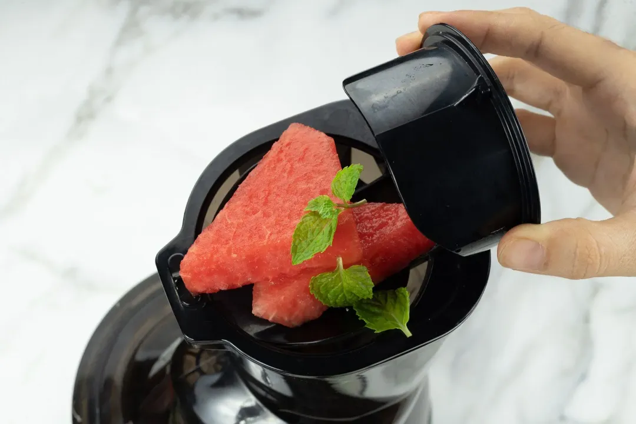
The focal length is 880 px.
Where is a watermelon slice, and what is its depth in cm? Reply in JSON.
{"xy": [271, 218], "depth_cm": 42.9}
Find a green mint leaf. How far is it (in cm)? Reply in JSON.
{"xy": [342, 286], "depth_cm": 40.7}
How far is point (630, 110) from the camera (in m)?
0.576
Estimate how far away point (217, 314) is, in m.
0.425
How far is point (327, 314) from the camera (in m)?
0.438
